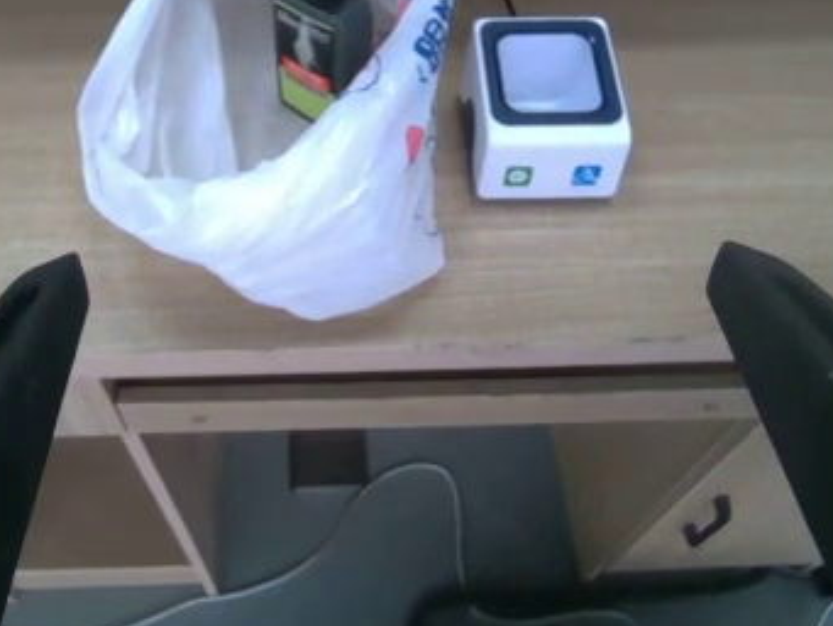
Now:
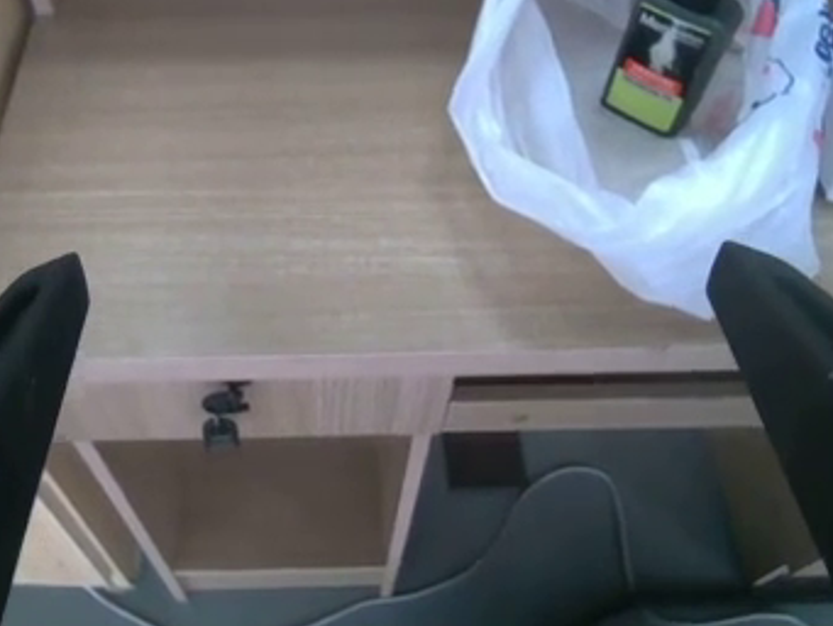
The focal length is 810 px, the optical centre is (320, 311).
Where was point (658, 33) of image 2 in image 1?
[294, 29]
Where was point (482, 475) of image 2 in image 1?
[324, 473]
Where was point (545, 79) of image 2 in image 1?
[205, 76]
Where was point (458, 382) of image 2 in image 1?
[112, 384]
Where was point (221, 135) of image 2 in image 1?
out of view
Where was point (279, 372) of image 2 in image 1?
out of view
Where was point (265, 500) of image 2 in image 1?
[85, 499]
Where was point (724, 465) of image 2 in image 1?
[564, 461]
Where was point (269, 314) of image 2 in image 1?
out of view
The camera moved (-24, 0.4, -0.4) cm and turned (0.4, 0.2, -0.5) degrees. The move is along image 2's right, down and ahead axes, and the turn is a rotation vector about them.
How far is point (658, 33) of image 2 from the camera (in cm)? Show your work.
Same point in image 1: (294, 29)
Lens distortion: small
Without the rotation = (294, 29) rotated by (-0.4, -0.2, 0.5) degrees = (294, 35)
Shift in x = 294 - 658 = -364 px
Pixels from centre = 294 - 320 = -26 px
Depth = (focal length * move right - pixels from centre * move ahead) / shift = (810 * (-24) - (-26) * (-0.4)) / (-364) = (-19440 - 10.4) / (-364) = -19450.4 / (-364) = 53.4 cm
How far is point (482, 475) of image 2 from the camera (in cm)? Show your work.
Same point in image 1: (324, 473)
Lens distortion: small
Without the rotation = (324, 473) rotated by (-0.4, -0.2, 0.5) degrees = (320, 479)
Shift in x = 320 - 482 = -162 px
Pixels from centre = 320 - 320 = 0 px
Depth = (focal length * move right - pixels from centre * move ahead) / shift = (810 * (-24) - 0 * (-0.4)) / (-162) = (-19440 - 0) / (-162) = -19440 / (-162) = 120.0 cm
